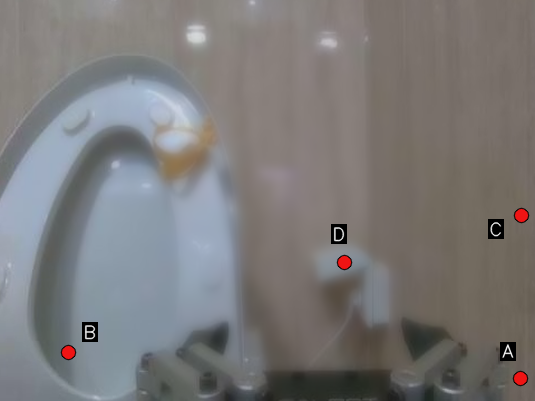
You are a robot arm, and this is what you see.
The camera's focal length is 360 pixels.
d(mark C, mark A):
12.1 cm
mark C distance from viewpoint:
32.9 cm
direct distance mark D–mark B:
50.7 cm
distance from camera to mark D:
76.4 cm
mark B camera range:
55.4 cm
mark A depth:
32.5 cm
